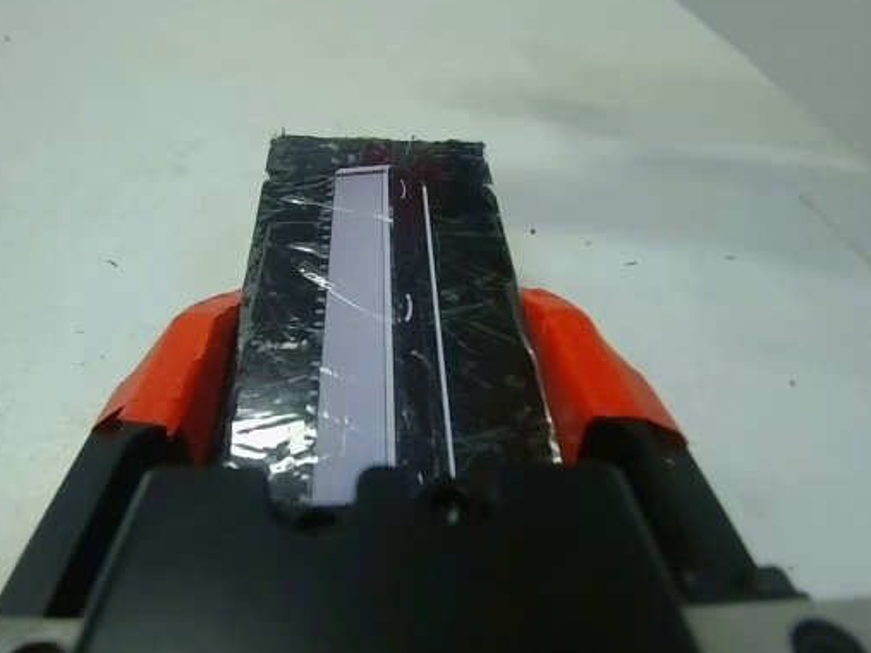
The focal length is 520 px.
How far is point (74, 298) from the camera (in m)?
0.13
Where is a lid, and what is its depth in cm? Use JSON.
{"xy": [385, 320], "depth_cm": 10.6}
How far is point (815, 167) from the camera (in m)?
0.20
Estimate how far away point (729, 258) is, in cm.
16.0
